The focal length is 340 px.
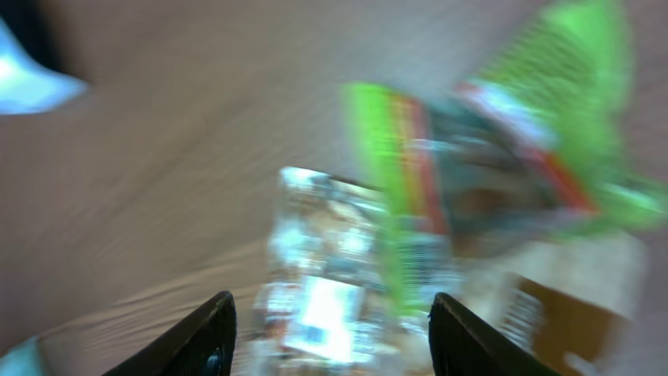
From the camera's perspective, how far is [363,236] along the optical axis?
23.9 centimetres

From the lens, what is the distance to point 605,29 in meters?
0.19

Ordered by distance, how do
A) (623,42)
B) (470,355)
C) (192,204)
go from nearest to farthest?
(470,355) → (623,42) → (192,204)

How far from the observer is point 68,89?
311 millimetres

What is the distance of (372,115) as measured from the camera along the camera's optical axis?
23.2 cm

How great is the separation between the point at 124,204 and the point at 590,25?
378 millimetres

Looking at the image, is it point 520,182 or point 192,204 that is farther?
point 192,204

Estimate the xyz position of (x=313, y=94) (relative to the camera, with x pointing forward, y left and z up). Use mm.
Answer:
(246, 13, 67)

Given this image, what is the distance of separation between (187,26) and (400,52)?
0.17 meters

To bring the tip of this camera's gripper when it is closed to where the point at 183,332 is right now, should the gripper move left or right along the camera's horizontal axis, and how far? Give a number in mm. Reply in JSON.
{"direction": "left", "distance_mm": 30}

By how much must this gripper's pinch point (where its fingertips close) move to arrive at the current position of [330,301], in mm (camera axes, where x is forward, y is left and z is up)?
(149, 0, -48)

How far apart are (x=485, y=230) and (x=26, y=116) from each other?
1.408 ft

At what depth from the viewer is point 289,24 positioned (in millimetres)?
243

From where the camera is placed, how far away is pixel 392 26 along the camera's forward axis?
223 millimetres

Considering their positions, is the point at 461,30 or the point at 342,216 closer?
the point at 461,30

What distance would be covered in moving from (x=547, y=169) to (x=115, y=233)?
36.5 centimetres

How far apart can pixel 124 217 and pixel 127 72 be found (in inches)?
5.20

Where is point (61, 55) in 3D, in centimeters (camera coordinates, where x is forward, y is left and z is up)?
(30.8, 24.8, 12.0)

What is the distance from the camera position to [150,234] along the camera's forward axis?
311mm

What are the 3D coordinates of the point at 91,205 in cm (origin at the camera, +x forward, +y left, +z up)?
(32.7, 23.3, -1.8)

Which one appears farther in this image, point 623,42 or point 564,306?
point 564,306

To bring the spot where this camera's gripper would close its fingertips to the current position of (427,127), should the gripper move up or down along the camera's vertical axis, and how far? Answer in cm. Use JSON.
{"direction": "up", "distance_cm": 7.4}

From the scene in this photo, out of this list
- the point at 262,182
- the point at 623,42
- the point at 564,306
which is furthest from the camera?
the point at 262,182

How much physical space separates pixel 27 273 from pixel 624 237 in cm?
54.1

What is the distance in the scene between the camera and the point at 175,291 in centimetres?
31.5

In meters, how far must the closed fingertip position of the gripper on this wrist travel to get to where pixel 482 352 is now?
0.04

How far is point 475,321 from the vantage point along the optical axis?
2.92 inches
